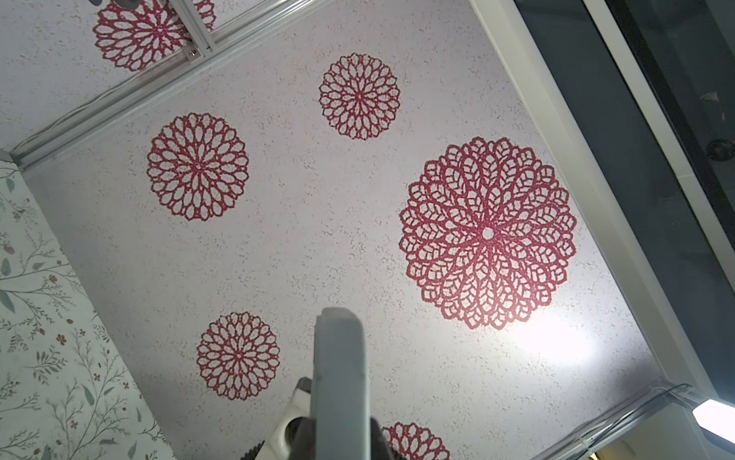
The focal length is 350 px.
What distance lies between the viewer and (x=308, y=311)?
0.711 meters

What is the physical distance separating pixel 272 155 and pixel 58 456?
55.0 cm

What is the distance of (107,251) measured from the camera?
2.177 feet

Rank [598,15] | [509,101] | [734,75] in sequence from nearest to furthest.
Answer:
[509,101] < [598,15] < [734,75]

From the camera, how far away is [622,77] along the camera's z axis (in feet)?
5.641

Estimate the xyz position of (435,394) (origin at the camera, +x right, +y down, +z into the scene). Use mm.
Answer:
(138, 327, 740)

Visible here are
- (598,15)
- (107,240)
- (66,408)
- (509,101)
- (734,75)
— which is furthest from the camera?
(734,75)

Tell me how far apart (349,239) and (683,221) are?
2469 mm

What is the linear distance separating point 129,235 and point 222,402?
37.3 cm

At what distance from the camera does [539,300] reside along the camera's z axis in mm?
772

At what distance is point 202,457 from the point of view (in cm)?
67.9

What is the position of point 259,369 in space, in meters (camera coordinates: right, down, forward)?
(-0.228, 0.271, 0.698)

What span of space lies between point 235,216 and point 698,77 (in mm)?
2768

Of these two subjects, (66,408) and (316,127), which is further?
(316,127)

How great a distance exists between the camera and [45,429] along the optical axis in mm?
405

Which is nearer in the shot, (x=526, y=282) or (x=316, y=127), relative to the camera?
(x=316, y=127)

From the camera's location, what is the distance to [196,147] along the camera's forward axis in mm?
689

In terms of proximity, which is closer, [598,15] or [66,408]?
[66,408]

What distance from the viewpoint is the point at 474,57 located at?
2.500 feet

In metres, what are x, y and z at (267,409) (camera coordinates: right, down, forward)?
(-0.211, 0.351, 0.699)

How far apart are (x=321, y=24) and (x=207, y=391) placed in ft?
2.450

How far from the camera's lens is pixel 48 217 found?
649 mm

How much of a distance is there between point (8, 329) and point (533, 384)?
36.22 inches
